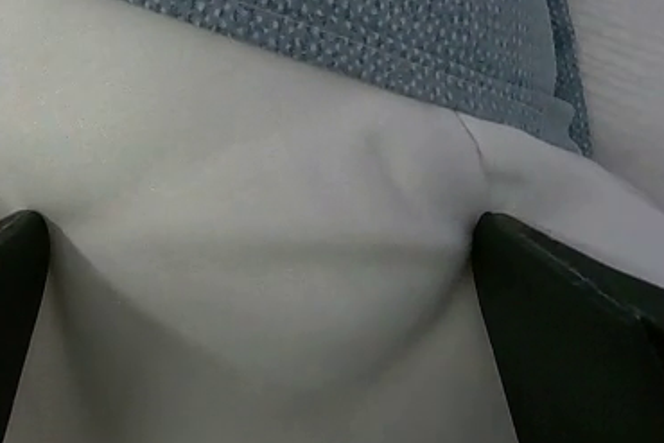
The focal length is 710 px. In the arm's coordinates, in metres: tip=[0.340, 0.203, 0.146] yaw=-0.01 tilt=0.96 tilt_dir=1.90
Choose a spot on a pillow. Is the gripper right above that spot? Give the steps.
Pillow: at (280, 255)
Where the gripper would land: (246, 215)
Error right in the image: about 0.010 m
Error up in the image: about -0.007 m
Image right, in the arm's axes = (cos(yaw), sin(yaw)) = (cos(-0.01), sin(-0.01)) = (1.000, -0.010)
Image up, in the arm's axes = (-sin(yaw), cos(yaw)) = (0.010, 1.000)
Move = error right * image right + error up * image up = 0.010 * (1.000, -0.010) + (-0.007) * (0.010, 1.000) = (0.010, -0.007) m
Target = tip + move = (0.340, 0.203) + (0.010, -0.007) = (0.350, 0.196) m
Length of the move = sqrt(0.010^2 + (-0.007)^2) = 0.012 m
Lined up (within 0.02 m)? 0.012 < 0.02, so yes
